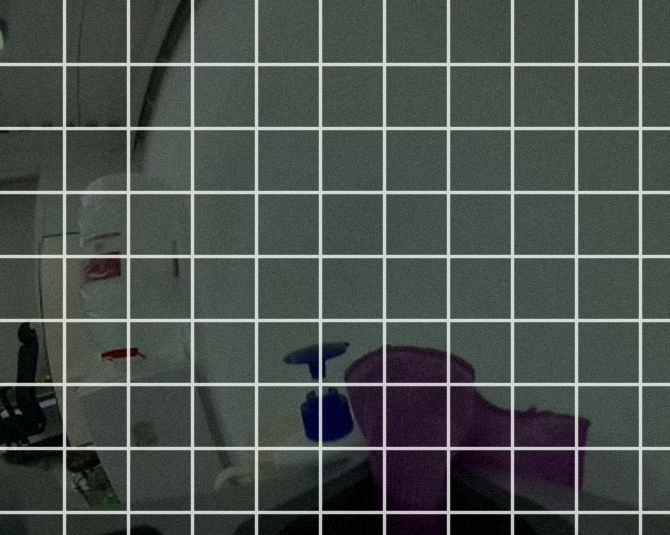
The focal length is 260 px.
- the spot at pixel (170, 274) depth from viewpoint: 72.3 centimetres
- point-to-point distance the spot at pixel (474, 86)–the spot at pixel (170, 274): 80.3 centimetres
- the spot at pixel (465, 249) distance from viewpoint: 13.2 centimetres
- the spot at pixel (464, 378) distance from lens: 8.5 centimetres
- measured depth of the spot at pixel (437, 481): 6.4 centimetres
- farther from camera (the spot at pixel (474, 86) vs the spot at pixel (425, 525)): the spot at pixel (474, 86)
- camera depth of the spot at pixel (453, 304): 13.7 centimetres
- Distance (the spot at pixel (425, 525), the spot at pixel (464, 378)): 5.6 centimetres
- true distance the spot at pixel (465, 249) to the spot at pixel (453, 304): 3.2 centimetres
